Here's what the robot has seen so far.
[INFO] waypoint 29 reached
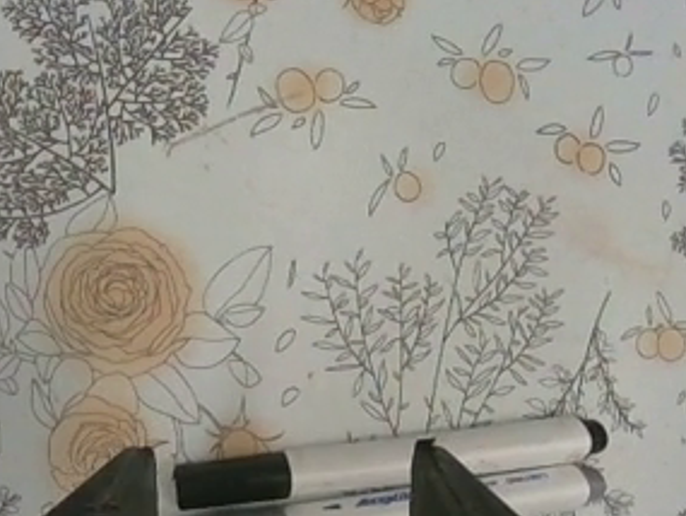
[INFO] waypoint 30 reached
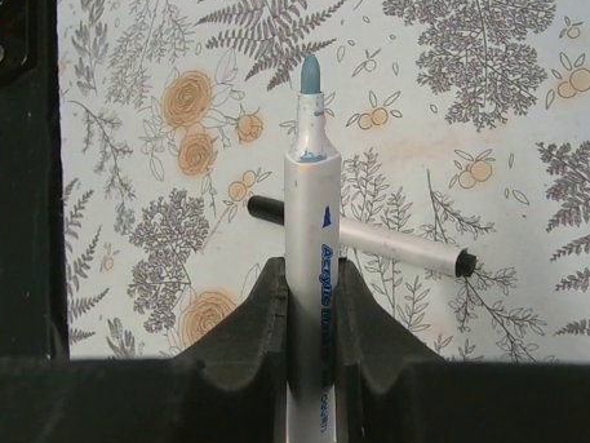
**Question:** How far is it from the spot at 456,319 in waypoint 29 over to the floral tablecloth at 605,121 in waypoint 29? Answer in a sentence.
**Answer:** The Euclidean distance from the spot at 456,319 in waypoint 29 to the floral tablecloth at 605,121 in waypoint 29 measures 7.8 cm.

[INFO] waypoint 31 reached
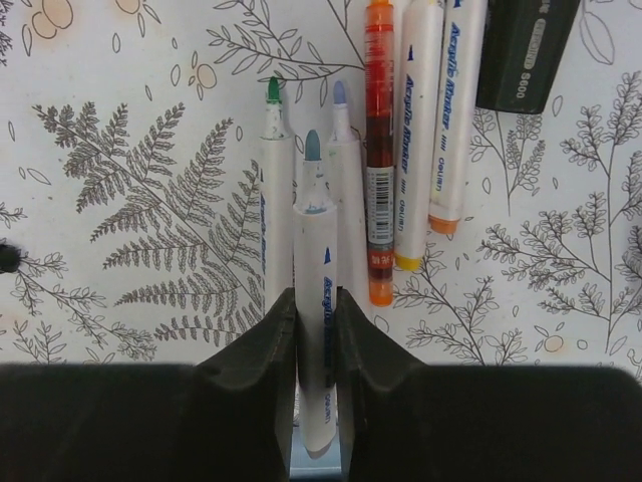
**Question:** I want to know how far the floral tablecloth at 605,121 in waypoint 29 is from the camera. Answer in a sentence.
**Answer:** The camera sees the floral tablecloth at 605,121 in waypoint 29 at a depth of 29.5 cm.

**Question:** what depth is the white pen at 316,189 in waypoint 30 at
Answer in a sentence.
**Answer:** Relative to the camera, the white pen at 316,189 in waypoint 30 sits at a depth of 11.0 cm.

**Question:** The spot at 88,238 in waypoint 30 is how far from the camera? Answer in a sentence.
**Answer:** Measured from the camera, the spot at 88,238 in waypoint 30 is 34.3 cm away.

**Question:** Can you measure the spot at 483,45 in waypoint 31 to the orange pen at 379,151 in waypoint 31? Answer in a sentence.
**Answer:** The 3D distance between the spot at 483,45 in waypoint 31 and the orange pen at 379,151 in waypoint 31 comes to 4.8 cm.

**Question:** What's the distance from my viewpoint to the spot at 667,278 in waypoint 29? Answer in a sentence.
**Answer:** Measured from the camera, the spot at 667,278 in waypoint 29 is 29.2 cm away.

